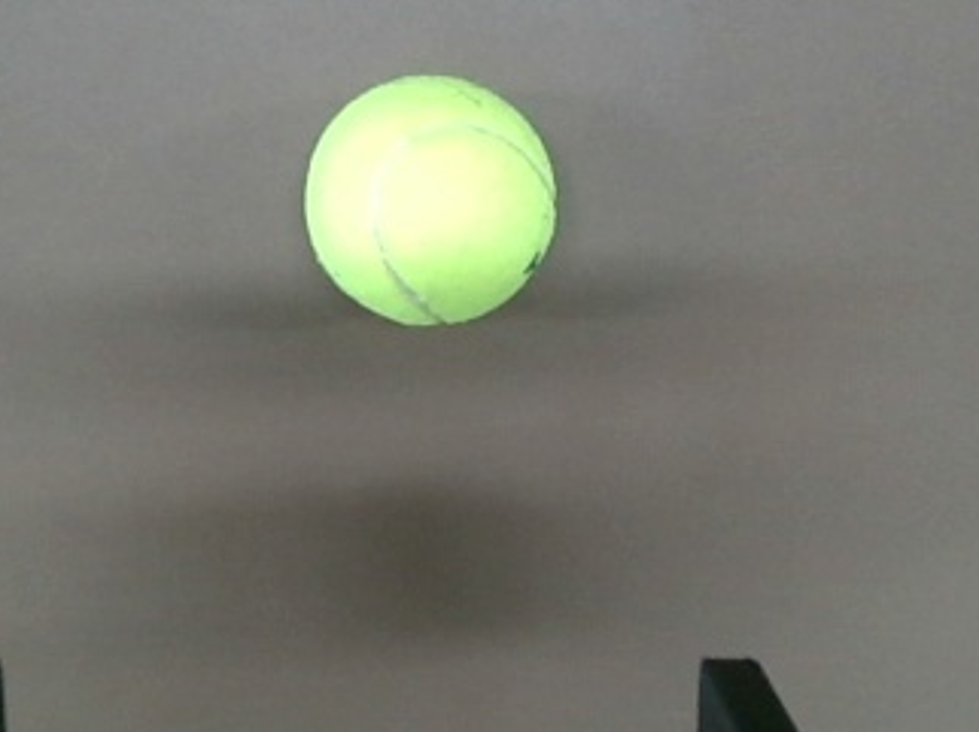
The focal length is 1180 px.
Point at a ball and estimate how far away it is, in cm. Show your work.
Pixel: (430, 183)
Edges: (305, 200), (554, 200)
Apparent span = 554 - 305 = 249 px
True span ~ 6.5 cm
Depth = focal length * true span / apparent span = 1180 * 6.5 / 249 = 30.8 cm
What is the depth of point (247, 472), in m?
0.359
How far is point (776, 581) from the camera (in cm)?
36.3
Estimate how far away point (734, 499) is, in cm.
35.9
